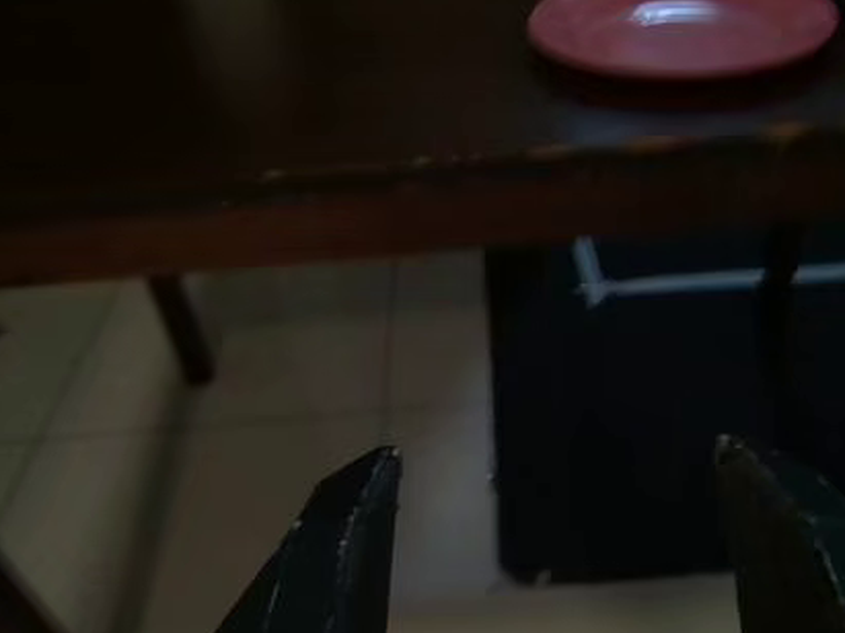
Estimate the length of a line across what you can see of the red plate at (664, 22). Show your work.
Actual size ≈ 19.2 cm
Edge pixels: (529, 22), (837, 22)
Size in the image = 837 − 529 = 308 px
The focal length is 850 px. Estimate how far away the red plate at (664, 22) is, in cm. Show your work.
Depth = focal length × actual size / size in the image = 850 × 19.2 / 308 = 53.0 cm
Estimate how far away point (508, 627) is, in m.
0.946
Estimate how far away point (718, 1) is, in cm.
57.4
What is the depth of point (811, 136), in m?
0.447
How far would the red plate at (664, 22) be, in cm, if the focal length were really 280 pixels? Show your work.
Depth = focal length × actual size / size in the image = 280 × 19.2 / 308 = 17.5 cm
